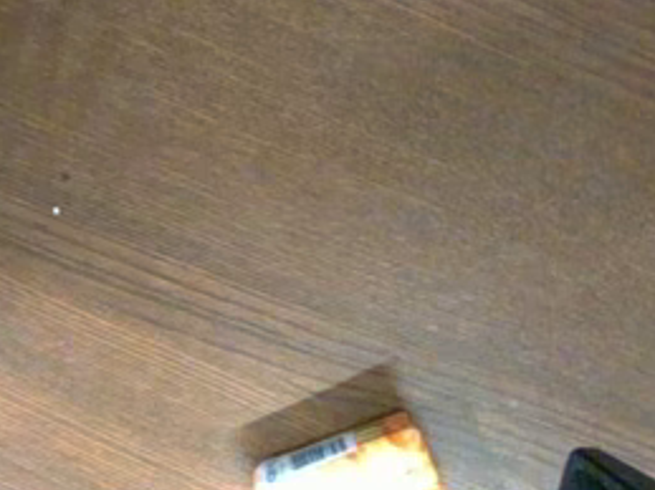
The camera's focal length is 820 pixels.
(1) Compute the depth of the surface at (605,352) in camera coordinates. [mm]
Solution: Depth: 394 mm.
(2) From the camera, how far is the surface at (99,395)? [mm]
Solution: Around 370 mm.
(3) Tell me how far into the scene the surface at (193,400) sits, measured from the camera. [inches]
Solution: Maybe 14.8 in.
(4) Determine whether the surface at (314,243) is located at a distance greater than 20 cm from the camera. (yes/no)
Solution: yes
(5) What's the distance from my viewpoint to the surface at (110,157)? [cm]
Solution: Maybe 35.5 cm.
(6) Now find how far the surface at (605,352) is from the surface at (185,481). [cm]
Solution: Best guess: 19.6 cm.
